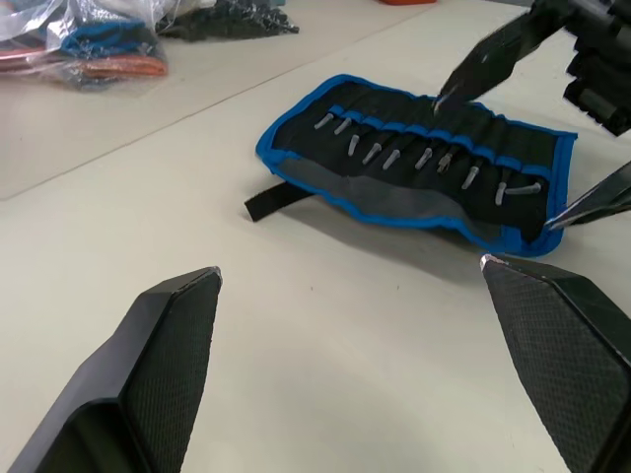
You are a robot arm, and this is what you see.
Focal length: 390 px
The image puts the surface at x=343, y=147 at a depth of 26.8 cm.
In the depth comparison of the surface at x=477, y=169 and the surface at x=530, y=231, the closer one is the surface at x=530, y=231.
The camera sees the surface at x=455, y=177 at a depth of 24.8 cm.
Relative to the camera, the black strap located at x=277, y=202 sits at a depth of 23.7 cm.
